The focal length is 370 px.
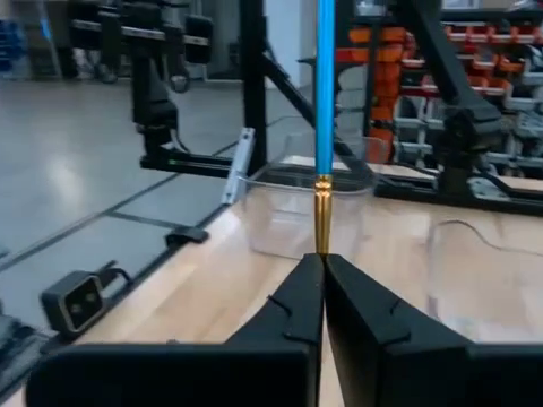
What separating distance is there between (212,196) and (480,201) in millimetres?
2361

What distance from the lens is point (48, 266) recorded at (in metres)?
1.975

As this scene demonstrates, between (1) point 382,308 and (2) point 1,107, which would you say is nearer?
(1) point 382,308

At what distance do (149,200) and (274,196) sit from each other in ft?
8.160

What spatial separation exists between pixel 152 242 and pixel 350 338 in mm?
2242

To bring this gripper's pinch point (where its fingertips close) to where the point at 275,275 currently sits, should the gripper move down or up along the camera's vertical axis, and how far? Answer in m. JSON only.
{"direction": "down", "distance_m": 0.069}

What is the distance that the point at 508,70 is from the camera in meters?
1.826

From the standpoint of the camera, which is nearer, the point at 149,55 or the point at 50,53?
the point at 149,55

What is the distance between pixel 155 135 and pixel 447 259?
2.011ft

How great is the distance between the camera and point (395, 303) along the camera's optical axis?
7.1 centimetres

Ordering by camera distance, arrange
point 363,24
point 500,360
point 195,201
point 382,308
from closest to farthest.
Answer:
point 500,360 → point 382,308 → point 363,24 → point 195,201

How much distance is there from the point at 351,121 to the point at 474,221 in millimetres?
2277

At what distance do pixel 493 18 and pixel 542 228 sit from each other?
5.750 feet

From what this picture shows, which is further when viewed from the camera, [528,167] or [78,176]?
[78,176]

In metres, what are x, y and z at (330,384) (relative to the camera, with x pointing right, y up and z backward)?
(0.050, -0.153, -0.303)

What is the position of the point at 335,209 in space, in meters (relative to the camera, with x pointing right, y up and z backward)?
(0.075, -0.007, -0.426)

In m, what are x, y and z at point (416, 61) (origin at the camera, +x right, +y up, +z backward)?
(0.891, 0.870, -2.192)

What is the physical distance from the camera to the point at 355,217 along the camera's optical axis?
1.448 feet

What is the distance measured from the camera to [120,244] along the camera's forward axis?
2168 mm

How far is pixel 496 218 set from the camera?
0.564 metres

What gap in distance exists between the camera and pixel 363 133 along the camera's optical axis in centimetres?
268.0

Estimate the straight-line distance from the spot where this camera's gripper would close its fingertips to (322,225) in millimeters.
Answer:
12

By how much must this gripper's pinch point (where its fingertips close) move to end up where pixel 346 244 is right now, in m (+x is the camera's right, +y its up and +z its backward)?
(0.082, -0.034, -0.354)

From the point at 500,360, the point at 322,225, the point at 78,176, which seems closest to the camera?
the point at 500,360

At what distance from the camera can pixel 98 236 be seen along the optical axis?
88.97 inches

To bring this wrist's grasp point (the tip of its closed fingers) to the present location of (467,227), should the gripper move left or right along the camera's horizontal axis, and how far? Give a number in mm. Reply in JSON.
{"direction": "right", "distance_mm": 284}

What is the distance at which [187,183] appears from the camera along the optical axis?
3.070 meters
